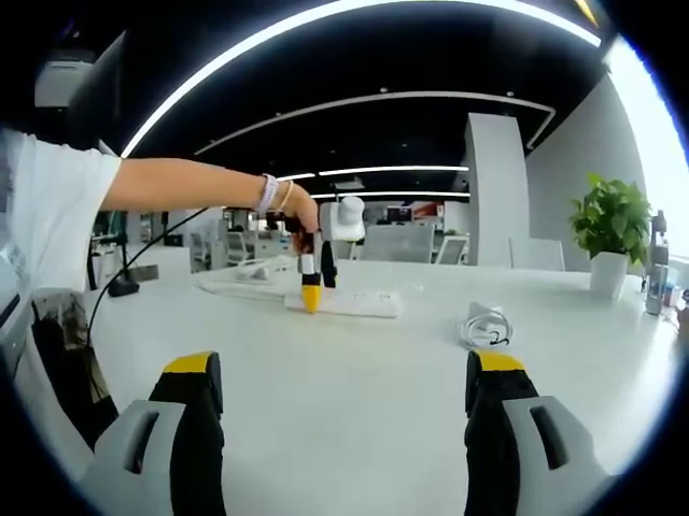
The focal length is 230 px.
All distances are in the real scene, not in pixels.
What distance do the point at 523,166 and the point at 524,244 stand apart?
1705 millimetres

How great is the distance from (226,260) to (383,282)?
3512 millimetres

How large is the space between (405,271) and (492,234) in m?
2.018

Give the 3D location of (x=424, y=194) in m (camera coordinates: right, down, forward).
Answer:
(1.739, -1.350, 4.515)

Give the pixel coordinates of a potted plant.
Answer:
(612, 231)

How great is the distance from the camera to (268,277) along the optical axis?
0.653m

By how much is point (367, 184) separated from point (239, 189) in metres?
4.893

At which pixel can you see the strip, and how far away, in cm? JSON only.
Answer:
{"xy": [350, 304], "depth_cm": 36.2}

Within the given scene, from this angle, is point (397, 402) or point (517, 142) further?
point (517, 142)

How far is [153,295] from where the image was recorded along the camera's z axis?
389 millimetres

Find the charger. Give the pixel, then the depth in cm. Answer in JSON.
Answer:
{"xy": [484, 323], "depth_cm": 26.6}

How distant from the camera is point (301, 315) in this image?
0.361m

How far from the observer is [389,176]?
462.9 centimetres

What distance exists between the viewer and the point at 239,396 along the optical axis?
153 mm

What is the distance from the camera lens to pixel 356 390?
0.174 m

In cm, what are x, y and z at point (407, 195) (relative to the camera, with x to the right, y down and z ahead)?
(139.0, -134.4, 466.3)

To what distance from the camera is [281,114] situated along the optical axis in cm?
263.3

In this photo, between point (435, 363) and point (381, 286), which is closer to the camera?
point (435, 363)

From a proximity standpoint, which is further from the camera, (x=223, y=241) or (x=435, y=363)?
(x=223, y=241)

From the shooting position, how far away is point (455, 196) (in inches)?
170.56
